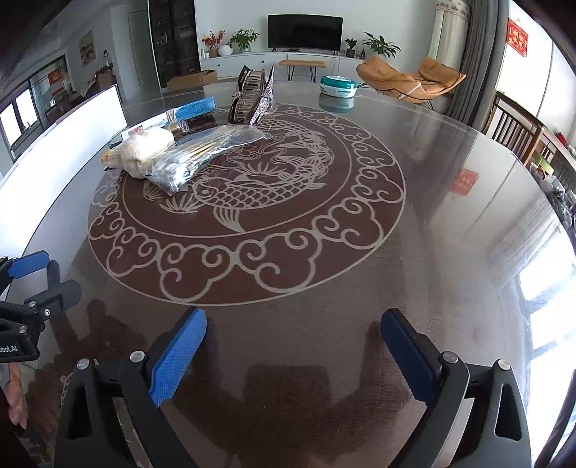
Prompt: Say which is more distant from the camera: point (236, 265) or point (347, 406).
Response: point (236, 265)

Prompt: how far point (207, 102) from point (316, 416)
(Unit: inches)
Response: 14.1

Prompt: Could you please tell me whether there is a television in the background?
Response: Yes, there is.

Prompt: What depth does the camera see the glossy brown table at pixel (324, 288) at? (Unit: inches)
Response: 5.1

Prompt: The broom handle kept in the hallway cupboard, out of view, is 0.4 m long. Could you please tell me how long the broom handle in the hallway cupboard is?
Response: 0.4 m

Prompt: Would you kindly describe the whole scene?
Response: A shiny dark brown table with an ornate circular pattern fills most of the view, with a clear plastic package and a few other items gathered towards its far left side. Black gripper fingers, some with blue parts, reach in from the bottom and left edges. Behind the table is a room with a white cabinet, a television, potted plants and a tan chair.

